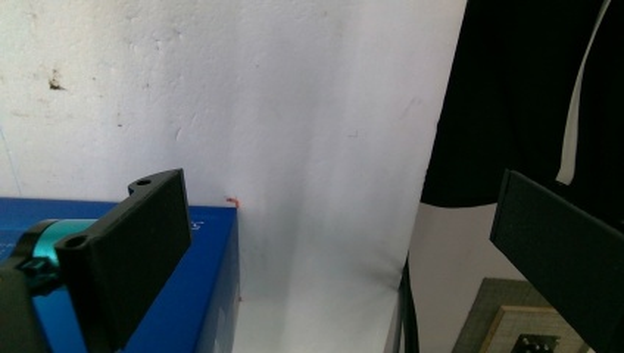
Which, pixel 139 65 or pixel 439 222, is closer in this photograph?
pixel 139 65

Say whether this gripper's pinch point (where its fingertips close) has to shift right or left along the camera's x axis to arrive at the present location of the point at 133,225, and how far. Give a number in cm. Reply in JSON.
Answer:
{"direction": "left", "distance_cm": 4.9}

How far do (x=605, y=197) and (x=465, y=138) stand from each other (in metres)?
0.15

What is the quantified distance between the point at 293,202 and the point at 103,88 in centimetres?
14.8

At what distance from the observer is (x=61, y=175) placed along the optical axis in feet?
0.74

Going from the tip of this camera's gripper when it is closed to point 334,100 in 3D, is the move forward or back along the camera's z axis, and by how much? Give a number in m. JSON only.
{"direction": "forward", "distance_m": 0.105}

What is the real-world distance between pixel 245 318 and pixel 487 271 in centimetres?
110.9

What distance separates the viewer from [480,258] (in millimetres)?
1108

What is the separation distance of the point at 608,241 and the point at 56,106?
27.5 cm

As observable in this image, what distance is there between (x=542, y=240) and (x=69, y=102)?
25.9 centimetres

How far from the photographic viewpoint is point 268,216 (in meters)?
0.25

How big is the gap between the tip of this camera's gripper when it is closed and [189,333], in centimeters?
9.3

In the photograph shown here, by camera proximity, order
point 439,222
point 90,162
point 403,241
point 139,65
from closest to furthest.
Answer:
1. point 139,65
2. point 90,162
3. point 403,241
4. point 439,222

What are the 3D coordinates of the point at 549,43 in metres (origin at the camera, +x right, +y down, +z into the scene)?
(0.206, -0.116, 0.275)

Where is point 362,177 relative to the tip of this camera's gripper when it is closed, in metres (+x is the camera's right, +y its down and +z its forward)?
(0.029, -0.007, 0.129)

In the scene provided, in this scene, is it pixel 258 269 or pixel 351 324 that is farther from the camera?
pixel 351 324

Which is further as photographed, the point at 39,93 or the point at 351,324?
the point at 351,324

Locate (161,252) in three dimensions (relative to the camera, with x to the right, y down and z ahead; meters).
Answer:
(-0.039, 0.019, 0.082)

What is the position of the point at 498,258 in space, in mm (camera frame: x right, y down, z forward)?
(652, 287, 1113)

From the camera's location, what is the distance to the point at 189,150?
224mm

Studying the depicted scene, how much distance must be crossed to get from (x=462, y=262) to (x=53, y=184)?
1172 millimetres

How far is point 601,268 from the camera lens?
6.6 cm

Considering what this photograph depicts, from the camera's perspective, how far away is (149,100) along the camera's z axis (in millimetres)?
210

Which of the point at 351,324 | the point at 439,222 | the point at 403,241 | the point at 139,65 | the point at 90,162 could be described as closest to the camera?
the point at 139,65

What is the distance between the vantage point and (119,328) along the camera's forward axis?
2.54 inches

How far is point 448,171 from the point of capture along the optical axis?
1.116 feet

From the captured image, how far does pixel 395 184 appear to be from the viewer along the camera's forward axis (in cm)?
24.7
